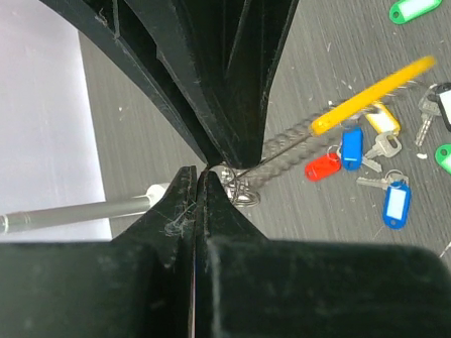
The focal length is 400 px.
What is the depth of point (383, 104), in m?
0.397
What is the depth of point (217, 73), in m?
0.118
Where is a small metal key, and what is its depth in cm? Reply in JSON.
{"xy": [429, 108], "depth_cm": 36.8}
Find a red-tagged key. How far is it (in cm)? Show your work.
Location: (324, 166)
Edges: (305, 176), (339, 159)
Apparent size = sqrt((339 - 305)^2 + (176 - 159)^2) = 38 px
Physical size: about 4.5 cm
Distance = focal length * physical size / apparent size = 400 * 4.5 / 38 = 47.4 cm
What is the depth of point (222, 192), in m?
0.117
